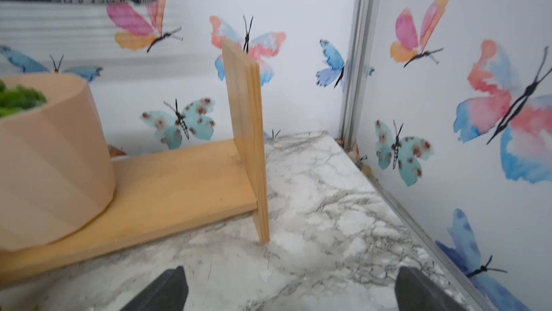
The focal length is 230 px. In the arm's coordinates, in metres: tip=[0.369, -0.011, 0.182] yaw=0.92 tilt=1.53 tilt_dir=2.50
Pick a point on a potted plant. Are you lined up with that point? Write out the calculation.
Potted plant: at (26, 161)
Where the gripper would land, going straight down: below the image
Gap right in the image ≈ -0.199 m
Gap up in the image ≈ 0.088 m
Image right, in the arm's axes = (cos(yaw), sin(yaw)) = (cos(0.92), sin(0.92)) = (0.606, 0.796)
Image up, in the arm's axes = (-sin(yaw), cos(yaw)) = (-0.796, 0.606)
Move = gap right · image right + gap up · image up = -0.199 · (0.606, 0.796) + 0.088 · (-0.796, 0.606) = (-0.191, -0.105) m
Goal = tip + move = (0.369, -0.011) + (-0.191, -0.105) = (0.178, -0.116) m
Length of the move = √((-0.191)² + (-0.105)²) = 0.218 m
Lined up (within 0.02 m)? 0.218 ≥ 0.02, so no
